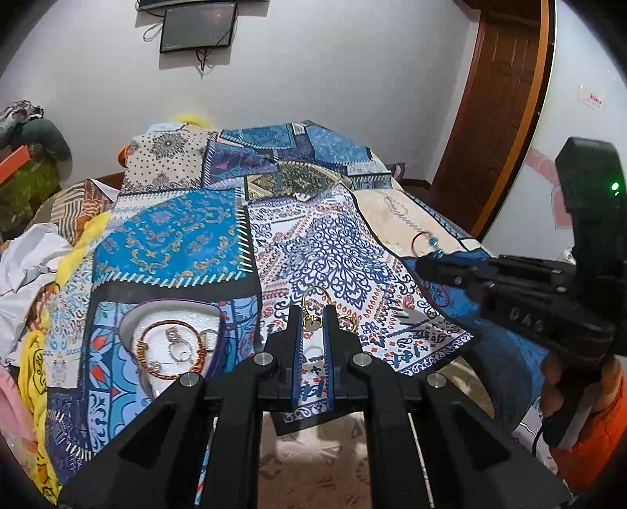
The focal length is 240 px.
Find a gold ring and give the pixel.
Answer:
(315, 309)

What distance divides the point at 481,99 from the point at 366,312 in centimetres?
212.4

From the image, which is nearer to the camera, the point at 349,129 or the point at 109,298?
the point at 109,298

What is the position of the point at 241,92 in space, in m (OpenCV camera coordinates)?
(-0.423, -0.932, 1.132)

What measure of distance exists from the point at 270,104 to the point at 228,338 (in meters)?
1.45

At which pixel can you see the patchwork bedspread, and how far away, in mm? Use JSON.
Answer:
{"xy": [321, 250], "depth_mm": 247}

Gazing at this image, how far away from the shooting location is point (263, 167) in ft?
1.67

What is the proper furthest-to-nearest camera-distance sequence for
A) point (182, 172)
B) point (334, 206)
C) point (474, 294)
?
point (182, 172) → point (334, 206) → point (474, 294)

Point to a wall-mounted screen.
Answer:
[197,27]

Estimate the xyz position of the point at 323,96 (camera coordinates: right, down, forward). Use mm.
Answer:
(57, -1001, 1317)

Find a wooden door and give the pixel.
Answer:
(498,98)

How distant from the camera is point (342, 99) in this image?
53.77 inches

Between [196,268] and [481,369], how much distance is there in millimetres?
304

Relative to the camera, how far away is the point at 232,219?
1.073 ft

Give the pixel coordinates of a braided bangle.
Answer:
(174, 348)

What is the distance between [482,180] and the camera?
4.783 ft

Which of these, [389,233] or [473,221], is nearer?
[389,233]

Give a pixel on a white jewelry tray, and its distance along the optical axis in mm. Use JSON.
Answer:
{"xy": [172, 313], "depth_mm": 184}

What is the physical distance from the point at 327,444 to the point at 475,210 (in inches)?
77.07

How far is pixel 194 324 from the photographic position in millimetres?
183

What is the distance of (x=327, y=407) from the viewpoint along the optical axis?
0.422 feet

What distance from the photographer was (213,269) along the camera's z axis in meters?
0.27

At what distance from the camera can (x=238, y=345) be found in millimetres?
196
